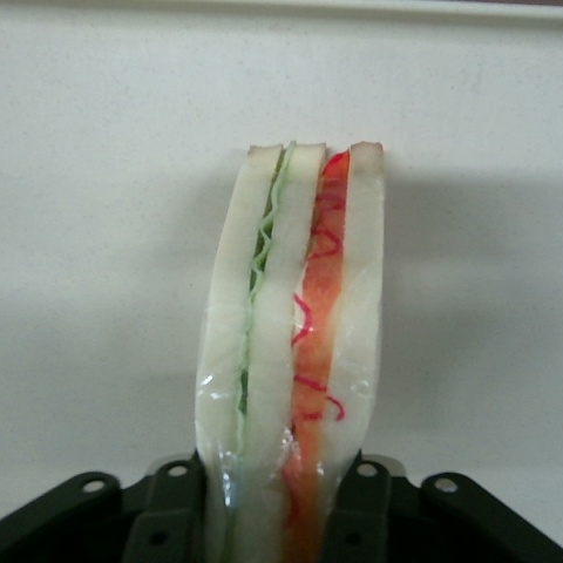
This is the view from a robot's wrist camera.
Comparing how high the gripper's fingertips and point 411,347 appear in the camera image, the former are lower.
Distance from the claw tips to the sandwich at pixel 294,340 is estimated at 2.3 inches.
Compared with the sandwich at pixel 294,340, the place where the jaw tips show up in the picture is lower.
